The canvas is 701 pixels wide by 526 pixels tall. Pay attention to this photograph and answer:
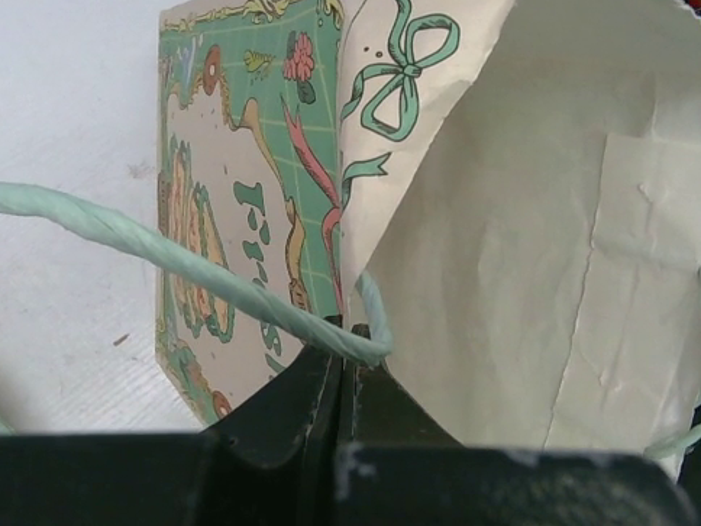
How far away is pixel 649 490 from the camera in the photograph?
0.031 m

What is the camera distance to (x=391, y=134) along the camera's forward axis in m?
0.107

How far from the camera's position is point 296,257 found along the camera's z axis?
149 millimetres

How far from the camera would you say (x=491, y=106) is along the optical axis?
227 mm

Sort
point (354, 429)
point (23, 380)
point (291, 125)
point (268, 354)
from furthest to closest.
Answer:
point (23, 380)
point (268, 354)
point (291, 125)
point (354, 429)

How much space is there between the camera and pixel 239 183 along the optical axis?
186 millimetres

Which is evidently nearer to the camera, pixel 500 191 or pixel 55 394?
pixel 500 191

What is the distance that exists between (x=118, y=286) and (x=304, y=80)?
1.102 ft

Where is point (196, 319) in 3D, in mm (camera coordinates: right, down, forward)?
(-63, 23, 235)

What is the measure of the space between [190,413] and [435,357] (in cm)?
22.7

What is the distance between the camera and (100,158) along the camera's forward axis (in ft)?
1.446

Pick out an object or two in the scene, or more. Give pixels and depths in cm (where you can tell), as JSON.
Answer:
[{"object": "bag", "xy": [545, 248], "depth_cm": 23.0}, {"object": "mint twisted handle", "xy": [126, 241]}]

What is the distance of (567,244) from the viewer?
0.726 ft

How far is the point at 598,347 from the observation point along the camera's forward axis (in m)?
0.213

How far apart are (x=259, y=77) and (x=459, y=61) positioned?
0.268 ft

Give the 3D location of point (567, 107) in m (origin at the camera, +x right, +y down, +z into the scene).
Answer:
(0.080, -0.057, 0.207)

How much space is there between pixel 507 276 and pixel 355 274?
0.493 ft

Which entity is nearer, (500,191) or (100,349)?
(500,191)
